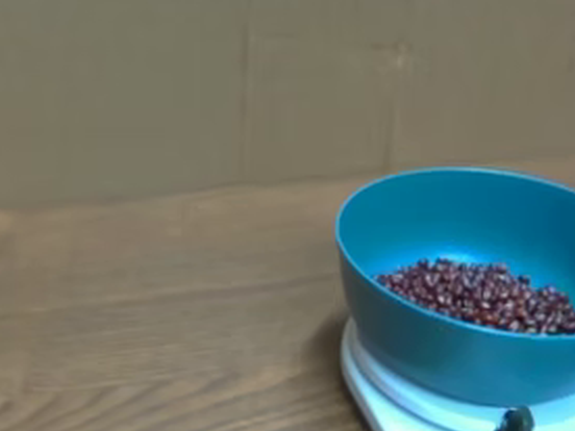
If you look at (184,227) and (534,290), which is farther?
(184,227)

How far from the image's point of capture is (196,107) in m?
0.61

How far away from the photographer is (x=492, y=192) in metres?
0.46

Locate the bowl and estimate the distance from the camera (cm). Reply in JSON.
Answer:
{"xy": [505, 305], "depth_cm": 41.5}

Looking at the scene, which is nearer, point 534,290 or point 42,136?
point 534,290

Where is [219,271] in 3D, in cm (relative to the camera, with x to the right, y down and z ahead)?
(-5.4, 4.4, 52.7)

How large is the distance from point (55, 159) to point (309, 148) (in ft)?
0.79

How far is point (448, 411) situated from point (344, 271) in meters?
0.09

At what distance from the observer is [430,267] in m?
0.46

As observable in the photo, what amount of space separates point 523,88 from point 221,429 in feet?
1.57

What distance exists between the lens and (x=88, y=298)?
0.49 metres

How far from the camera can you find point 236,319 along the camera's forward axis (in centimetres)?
47.6

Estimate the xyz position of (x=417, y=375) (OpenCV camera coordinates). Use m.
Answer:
(0.065, 0.083, 0.364)

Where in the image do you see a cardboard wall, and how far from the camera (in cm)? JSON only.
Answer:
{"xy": [121, 11], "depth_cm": 55.1}

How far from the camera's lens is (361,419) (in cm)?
40.3

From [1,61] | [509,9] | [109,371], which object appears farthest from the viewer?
[509,9]

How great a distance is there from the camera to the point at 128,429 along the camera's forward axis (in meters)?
0.38

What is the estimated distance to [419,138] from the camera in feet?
2.28

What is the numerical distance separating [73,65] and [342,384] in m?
0.34
